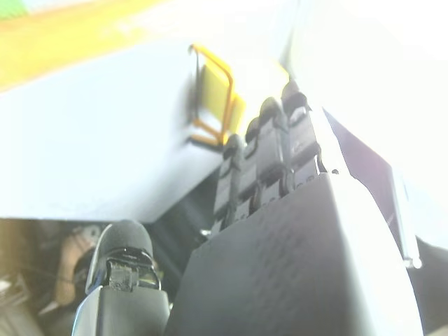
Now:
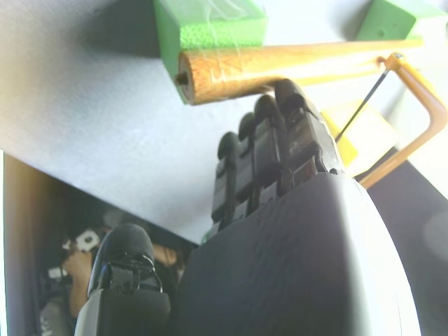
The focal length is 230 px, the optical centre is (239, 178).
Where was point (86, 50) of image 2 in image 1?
out of view
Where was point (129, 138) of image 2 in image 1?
out of view
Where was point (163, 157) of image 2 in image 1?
[12, 150]
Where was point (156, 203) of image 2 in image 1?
[40, 198]
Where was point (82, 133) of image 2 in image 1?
out of view
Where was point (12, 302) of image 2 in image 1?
out of view
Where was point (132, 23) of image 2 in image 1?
out of view
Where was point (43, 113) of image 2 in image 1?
out of view
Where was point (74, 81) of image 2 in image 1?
out of view
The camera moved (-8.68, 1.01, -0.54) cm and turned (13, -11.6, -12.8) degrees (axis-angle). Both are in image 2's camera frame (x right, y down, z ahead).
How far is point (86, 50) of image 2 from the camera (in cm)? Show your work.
Match in image 1: out of view, so can't triangulate
Estimated depth: about 17.3 cm
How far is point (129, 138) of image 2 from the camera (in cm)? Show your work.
Match in image 1: out of view, so can't triangulate
Estimated depth: about 25.2 cm
